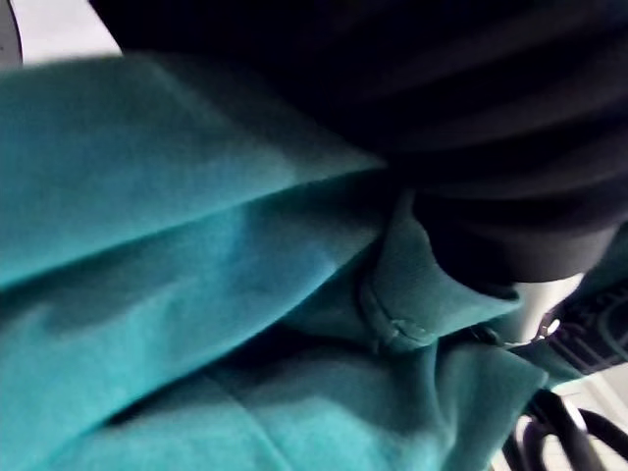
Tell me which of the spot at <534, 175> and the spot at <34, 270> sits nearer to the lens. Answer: The spot at <34, 270>
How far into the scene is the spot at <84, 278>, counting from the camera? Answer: 65 mm
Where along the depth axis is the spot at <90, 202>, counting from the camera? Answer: 59 mm
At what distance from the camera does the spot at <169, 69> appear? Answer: 74 mm
